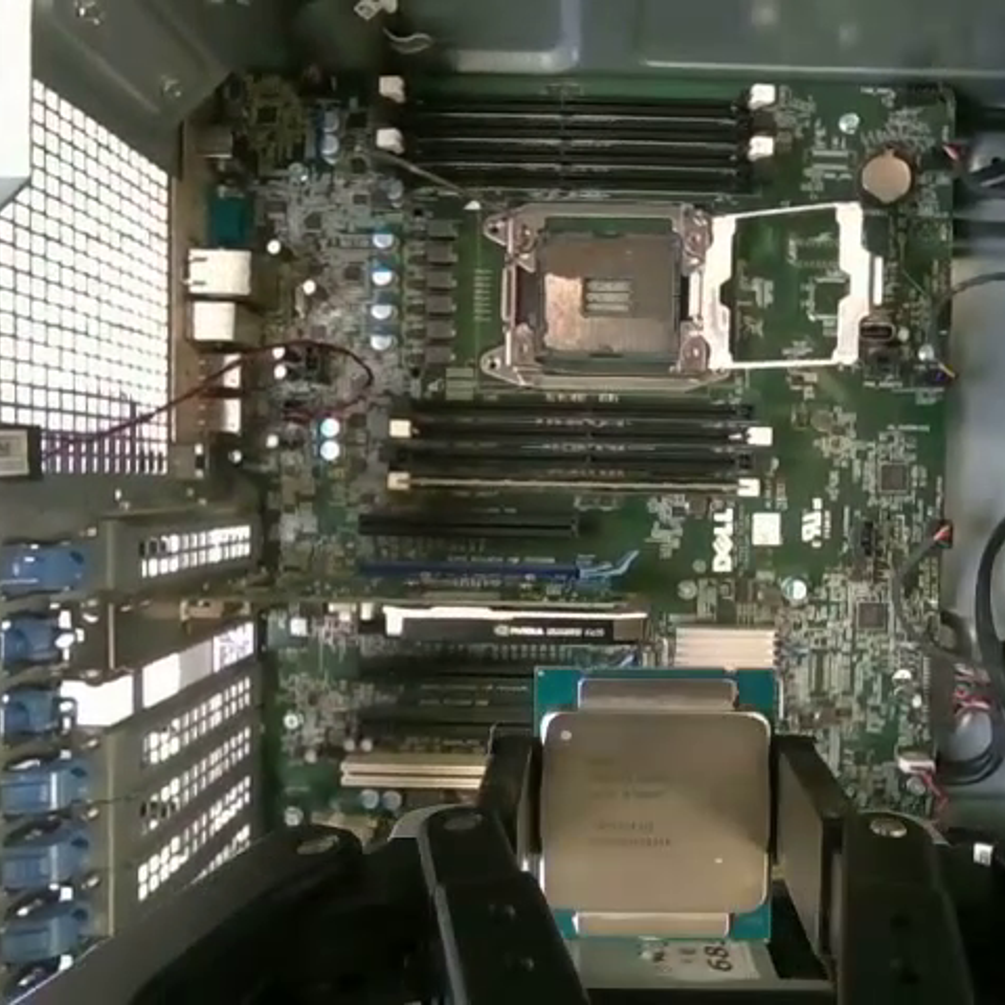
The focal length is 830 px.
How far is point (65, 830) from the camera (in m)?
0.232
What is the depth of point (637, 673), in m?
0.162
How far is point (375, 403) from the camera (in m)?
0.343
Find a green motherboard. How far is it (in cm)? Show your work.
Location: (604, 398)
Edges: (260, 457), (943, 457)
Span in pixels = 943 - 260 = 683 px
True span ≈ 28.6 cm
Depth = focal length * true span / span in pixels = 830 * 28.6 / 683 = 34.8 cm
